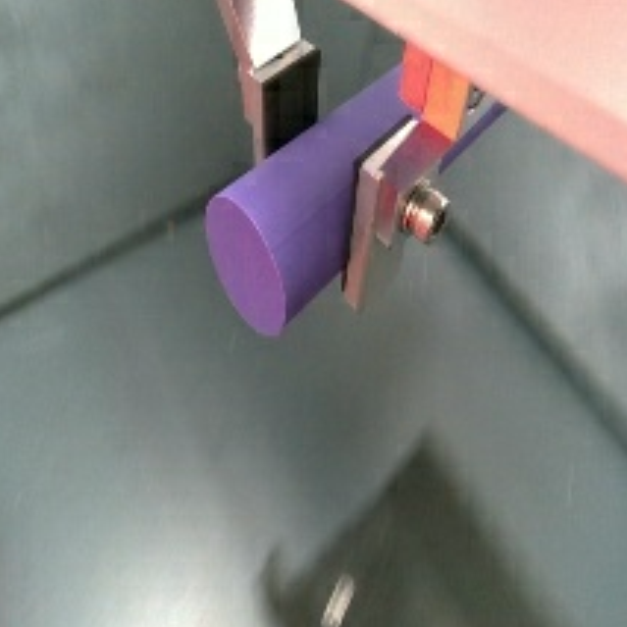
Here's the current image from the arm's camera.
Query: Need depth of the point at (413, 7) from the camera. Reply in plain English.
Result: Somewhere near 6.3 centimeters.
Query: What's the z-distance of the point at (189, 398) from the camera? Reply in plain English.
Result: Roughly 28.2 centimeters.
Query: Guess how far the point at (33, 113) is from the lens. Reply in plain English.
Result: About 28.7 centimeters from the camera.
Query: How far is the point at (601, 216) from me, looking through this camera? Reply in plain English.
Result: 30.2 centimeters, roughly.
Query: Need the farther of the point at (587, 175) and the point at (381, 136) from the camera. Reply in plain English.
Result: The more distant is the point at (587, 175).
